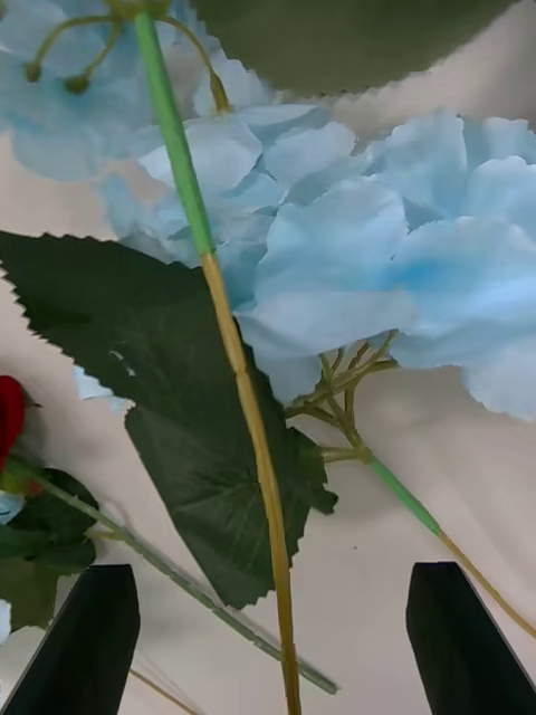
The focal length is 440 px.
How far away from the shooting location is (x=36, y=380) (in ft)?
0.793

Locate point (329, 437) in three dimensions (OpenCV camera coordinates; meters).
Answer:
(0.030, 0.034, 0.193)

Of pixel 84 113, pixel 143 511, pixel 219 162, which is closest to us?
pixel 219 162

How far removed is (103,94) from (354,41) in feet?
0.291

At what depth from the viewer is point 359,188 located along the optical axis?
83 millimetres

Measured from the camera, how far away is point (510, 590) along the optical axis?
0.648 feet

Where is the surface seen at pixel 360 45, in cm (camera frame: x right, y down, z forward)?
(2.9, -9.2, 12.7)

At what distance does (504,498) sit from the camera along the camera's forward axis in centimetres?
17.8

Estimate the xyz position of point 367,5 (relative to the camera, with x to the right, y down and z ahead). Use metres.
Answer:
(0.030, -0.100, 0.122)

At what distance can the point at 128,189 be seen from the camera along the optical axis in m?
0.172

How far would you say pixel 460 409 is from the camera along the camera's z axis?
0.548 feet

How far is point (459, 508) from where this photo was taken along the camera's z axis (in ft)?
0.613

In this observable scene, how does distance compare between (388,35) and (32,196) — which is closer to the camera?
(388,35)

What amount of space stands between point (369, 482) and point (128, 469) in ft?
0.442

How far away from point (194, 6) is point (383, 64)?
6.1cm

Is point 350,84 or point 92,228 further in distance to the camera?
point 92,228

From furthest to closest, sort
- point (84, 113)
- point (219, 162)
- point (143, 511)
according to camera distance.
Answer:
point (143, 511)
point (84, 113)
point (219, 162)

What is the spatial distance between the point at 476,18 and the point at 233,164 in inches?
2.95

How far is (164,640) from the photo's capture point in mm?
326

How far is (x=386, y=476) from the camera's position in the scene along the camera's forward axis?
0.190 metres

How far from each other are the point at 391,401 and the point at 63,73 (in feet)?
0.563

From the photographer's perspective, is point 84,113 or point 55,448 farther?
point 55,448

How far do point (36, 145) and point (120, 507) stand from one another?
0.659 ft
